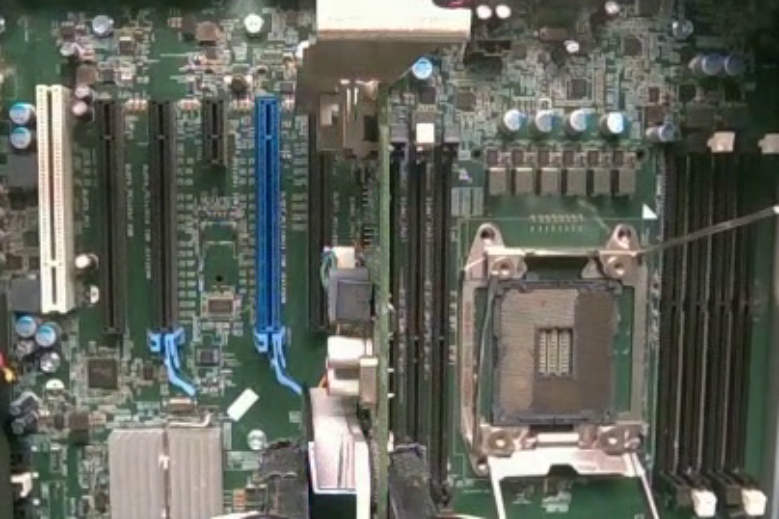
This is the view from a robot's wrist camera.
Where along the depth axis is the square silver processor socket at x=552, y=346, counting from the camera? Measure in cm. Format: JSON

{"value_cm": 30.8}

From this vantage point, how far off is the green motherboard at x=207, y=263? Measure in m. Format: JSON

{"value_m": 0.301}

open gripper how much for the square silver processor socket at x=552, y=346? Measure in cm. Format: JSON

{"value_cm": 7.8}

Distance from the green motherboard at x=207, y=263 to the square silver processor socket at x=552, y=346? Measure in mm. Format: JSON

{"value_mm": 143}

